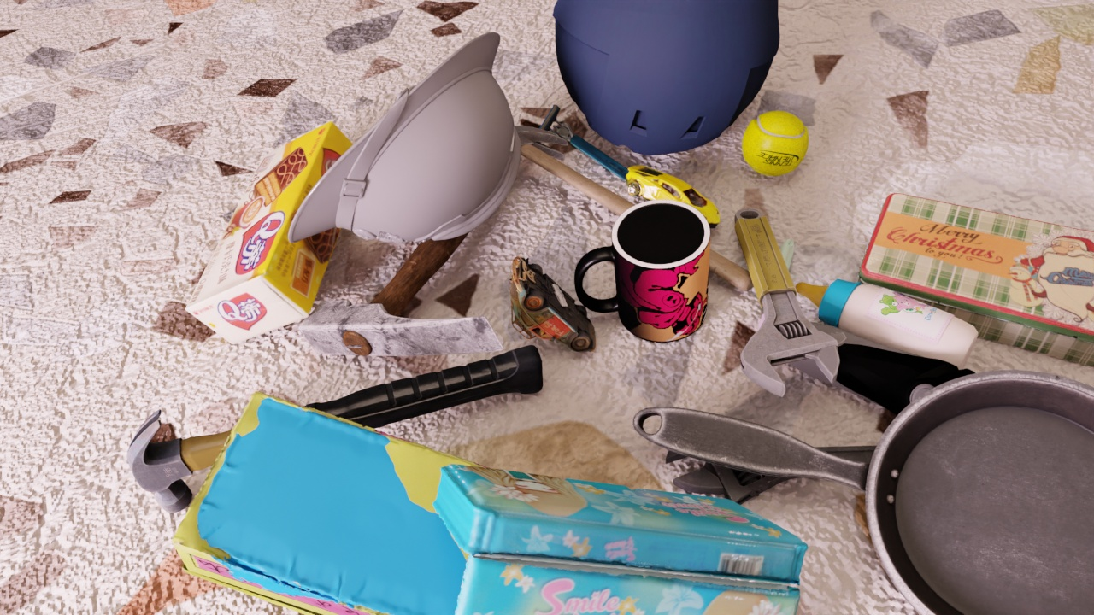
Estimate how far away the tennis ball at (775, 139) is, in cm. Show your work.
Edges: (741, 142), (808, 142)
True span across the line of sight ≈ 6.9 cm
Span in pixels = 808 - 741 = 67 px
Focal length ≈ 780 px
Depth = focal length * true span / span in pixels = 780 * 6.9 / 67 = 80.3 cm
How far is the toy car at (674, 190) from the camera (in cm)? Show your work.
Edges: (625, 176), (718, 213)
True span across the line of sight ≈ 10.0 cm
Span in pixels = sqrt((718 - 625)^2 + (213 - 176)^2) = 100 px
Depth = focal length * true span / span in pixels = 780 * 10.0 / 100 = 78.0 cm
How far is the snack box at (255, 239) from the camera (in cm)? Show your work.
Edges: (337, 128), (228, 342)
True span across the line of sight ≈ 24.4 cm
Span in pixels = sqrt((337 - 228)^2 + (342 - 128)^2) = 240 px
Depth = focal length * true span / span in pixels = 780 * 24.4 / 240 = 79.3 cm
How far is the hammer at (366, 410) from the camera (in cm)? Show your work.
Edges: (136, 480), (536, 347)
True span across the line of sight ≈ 34.4 cm
Span in pixels = sqrt((536 - 136)^2 + (480 - 347)^2) = 422 px
Depth = focal length * true span / span in pixels = 780 * 34.4 / 422 = 63.6 cm
